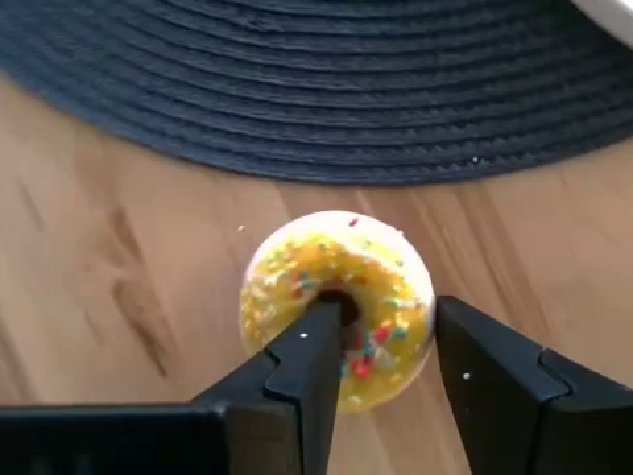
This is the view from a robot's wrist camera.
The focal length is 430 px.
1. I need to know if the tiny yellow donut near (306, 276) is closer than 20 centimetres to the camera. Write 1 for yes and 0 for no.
1
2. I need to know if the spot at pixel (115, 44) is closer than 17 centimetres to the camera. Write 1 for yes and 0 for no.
1
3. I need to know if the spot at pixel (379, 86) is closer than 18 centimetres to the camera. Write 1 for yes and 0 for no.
1
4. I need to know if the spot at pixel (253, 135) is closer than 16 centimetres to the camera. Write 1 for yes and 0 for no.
1
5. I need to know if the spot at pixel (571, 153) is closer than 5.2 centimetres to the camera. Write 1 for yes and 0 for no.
0
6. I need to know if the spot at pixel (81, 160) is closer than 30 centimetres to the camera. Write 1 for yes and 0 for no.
1
